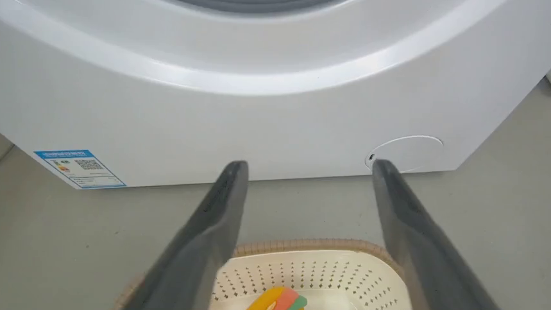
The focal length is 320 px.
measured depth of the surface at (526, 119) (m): 0.578
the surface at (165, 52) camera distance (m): 0.313
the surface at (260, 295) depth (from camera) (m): 0.385
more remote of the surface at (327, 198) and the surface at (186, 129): surface at (327, 198)
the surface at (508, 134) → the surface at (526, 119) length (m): 0.066
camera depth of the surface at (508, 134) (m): 0.563
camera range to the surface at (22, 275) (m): 0.492
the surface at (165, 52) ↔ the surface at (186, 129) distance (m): 0.100
